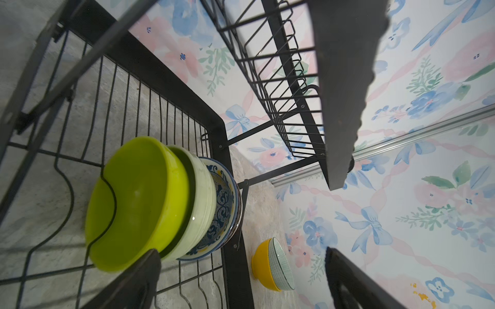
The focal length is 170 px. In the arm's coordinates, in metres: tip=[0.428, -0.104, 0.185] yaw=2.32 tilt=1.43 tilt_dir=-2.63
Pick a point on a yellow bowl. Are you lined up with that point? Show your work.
Yellow bowl: pixel (263, 264)
Spot straight below the gripper: (84, 292)
Error right in the image ≈ 0.311 m
Error up in the image ≈ 0.099 m
Image right, in the arm's axes = (cos(yaw), sin(yaw)) = (cos(2.32), sin(2.32)) = (-0.681, 0.732)
Image up, in the arm's axes = (-sin(yaw), cos(yaw)) = (-0.732, -0.681)
Move = error right × image right + error up × image up = 0.311 × (-0.681, 0.732) + 0.099 × (-0.732, -0.681) = (-0.284, 0.160) m
Target = tip + move = (0.428, -0.104) + (-0.284, 0.160) = (0.144, 0.056) m
Distance to move = √((-0.284)² + 0.160²) = 0.326 m
Lined up (within 0.02 m)? 0.326 ≥ 0.02, so no
